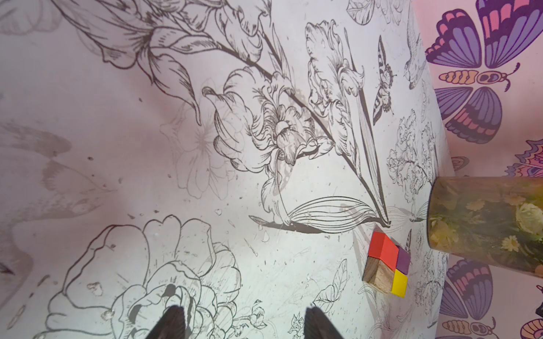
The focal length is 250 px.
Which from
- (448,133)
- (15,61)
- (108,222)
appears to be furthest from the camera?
(448,133)

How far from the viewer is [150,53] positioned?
11.8cm

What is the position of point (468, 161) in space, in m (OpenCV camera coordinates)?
(0.505, -0.017, 0.697)

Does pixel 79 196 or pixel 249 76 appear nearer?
pixel 79 196

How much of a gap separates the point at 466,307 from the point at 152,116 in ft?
2.835

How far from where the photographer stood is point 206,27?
141 millimetres

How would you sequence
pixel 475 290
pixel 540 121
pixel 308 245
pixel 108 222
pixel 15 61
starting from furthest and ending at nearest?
pixel 475 290, pixel 540 121, pixel 308 245, pixel 108 222, pixel 15 61

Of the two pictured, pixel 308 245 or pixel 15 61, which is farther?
pixel 308 245

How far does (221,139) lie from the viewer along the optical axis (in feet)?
0.490

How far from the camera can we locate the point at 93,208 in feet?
0.329

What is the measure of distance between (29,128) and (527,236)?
61.7cm

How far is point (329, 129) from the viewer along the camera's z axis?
240mm

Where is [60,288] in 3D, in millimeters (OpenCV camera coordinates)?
(-87, 46, 91)

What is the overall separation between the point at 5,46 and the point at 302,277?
224 mm

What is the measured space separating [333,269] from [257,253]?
0.116 metres

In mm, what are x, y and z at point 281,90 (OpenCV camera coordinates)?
(6, -55, 189)

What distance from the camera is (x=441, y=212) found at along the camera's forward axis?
508 millimetres

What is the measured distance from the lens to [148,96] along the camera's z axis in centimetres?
11.7

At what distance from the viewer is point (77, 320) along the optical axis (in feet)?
0.314

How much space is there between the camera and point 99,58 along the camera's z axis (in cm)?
10.1

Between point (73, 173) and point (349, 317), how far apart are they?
302 millimetres

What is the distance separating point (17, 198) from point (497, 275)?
3.008ft

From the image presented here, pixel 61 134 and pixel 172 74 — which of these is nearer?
pixel 61 134
